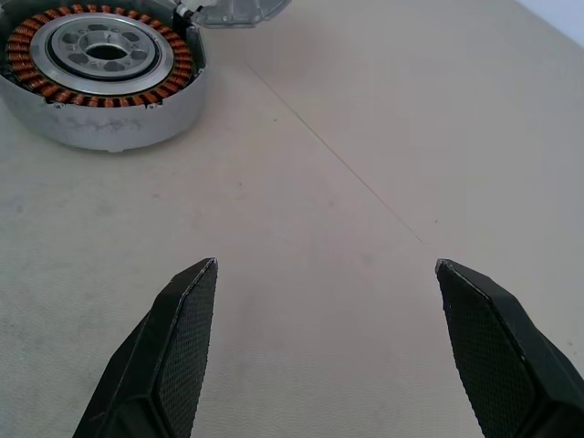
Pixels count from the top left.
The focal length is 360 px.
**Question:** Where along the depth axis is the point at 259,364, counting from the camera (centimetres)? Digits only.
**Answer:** 14.3

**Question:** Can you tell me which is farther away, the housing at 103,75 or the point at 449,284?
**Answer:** housing at 103,75

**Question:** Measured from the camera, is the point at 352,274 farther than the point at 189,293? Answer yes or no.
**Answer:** yes

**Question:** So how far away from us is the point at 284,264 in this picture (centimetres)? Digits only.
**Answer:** 17.9

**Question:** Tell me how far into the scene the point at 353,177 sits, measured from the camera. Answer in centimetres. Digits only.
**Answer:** 21.9

